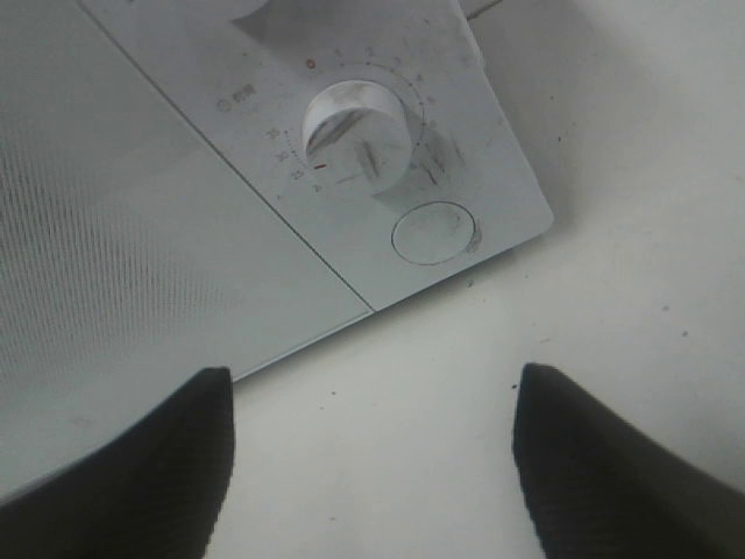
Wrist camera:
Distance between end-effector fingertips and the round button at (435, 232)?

Approx. 13.5 cm

